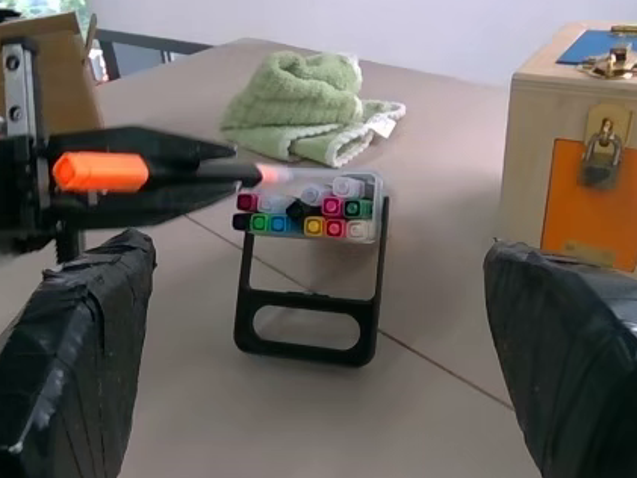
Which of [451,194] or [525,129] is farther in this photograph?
[451,194]

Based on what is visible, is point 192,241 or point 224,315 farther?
point 192,241

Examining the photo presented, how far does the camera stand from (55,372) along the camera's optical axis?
0.195 ft

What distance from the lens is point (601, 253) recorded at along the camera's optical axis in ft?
1.122

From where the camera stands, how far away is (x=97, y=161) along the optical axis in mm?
212

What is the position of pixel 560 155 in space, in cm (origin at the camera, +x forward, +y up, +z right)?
(32.8, 4.5, 12.8)

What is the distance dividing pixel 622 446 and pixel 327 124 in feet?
1.595

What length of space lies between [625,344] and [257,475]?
0.778 ft

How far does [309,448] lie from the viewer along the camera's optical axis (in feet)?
0.942

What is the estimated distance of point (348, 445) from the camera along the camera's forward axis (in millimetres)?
288

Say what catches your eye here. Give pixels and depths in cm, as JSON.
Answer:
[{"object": "orange-ended pen", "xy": [103, 173], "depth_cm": 21.3}, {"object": "pen holder", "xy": [303, 263], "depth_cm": 40.6}]

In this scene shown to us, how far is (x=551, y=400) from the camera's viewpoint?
8.1 cm

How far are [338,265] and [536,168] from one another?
0.445 ft

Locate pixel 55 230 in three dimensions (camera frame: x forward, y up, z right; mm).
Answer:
(230, 3, -106)

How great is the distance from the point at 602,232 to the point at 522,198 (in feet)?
0.144

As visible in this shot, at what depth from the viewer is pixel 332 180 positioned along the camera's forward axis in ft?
1.015

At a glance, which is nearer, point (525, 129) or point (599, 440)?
point (599, 440)

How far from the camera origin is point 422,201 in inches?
18.44
